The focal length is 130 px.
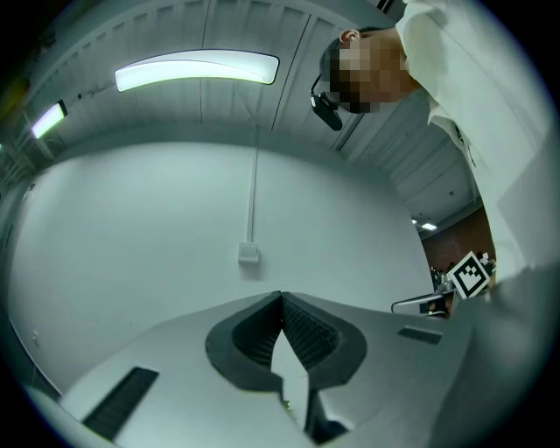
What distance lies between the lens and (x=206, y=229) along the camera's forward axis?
0.591 m

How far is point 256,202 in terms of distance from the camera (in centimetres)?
73.9

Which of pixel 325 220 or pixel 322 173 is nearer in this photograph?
pixel 325 220

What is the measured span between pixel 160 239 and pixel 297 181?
0.898 metres

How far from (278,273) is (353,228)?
0.615 meters

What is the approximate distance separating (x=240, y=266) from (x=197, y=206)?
388mm

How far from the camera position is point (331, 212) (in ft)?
2.847

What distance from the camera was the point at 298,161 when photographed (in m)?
1.041

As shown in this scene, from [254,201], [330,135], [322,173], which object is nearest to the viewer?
[254,201]

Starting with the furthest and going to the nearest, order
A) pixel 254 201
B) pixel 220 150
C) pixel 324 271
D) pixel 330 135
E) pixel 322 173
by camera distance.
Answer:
pixel 330 135, pixel 322 173, pixel 220 150, pixel 254 201, pixel 324 271

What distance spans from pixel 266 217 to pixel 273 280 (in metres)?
0.328

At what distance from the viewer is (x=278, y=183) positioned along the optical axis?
856mm

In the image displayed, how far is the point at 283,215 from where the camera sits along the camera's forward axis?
74.6cm

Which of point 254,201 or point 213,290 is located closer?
point 213,290

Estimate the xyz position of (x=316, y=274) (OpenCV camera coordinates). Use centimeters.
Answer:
(18.4, 25.0, 64.0)

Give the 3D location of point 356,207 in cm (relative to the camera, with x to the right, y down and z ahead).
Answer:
(61.9, -14.4, 98.0)

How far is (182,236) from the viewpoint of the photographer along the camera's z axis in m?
0.542

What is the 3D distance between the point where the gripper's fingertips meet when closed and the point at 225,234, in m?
0.568

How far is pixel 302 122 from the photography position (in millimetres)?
1149

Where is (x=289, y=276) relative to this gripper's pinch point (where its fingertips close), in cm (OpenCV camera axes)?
(3.4, 19.0, 48.9)

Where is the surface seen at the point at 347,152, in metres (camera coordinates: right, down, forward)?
(0.779, -0.842, 1.315)

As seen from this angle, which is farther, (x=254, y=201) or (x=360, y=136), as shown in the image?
(x=360, y=136)

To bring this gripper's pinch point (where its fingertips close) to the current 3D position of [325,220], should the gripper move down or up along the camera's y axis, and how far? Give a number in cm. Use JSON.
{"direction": "up", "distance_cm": 8.8}

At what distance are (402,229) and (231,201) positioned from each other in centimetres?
159.0

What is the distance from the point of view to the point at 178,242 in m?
0.523

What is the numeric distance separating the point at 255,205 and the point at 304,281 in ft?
1.579

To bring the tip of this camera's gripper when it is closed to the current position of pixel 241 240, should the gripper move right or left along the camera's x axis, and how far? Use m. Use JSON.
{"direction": "left", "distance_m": 0.192}
